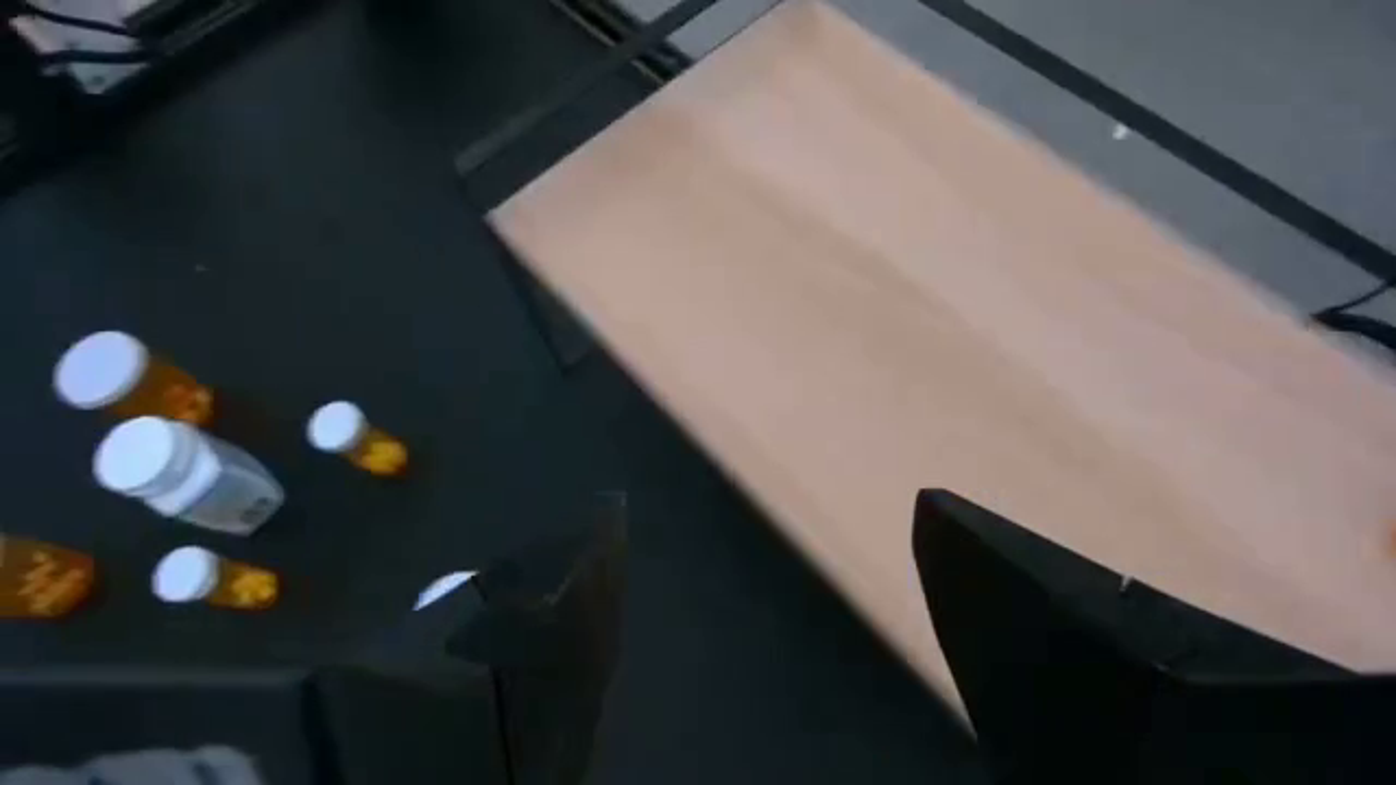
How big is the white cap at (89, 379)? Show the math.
Physical size: about 4.8 cm
Endpoints: (67, 402), (131, 338)
Size in the image = sqrt((131 - 67)^2 + (402 - 338)^2) = 91 px
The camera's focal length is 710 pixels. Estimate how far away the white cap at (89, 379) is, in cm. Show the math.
Depth = focal length * physical size / size in the image = 710 * 4.8 / 91 = 37.5 cm
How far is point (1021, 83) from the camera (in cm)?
159.8
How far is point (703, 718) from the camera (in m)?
0.36
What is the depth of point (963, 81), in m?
1.61
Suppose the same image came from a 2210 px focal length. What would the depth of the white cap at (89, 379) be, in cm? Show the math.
Depth = focal length * physical size / size in the image = 2210 * 4.8 / 91 = 116.6 cm
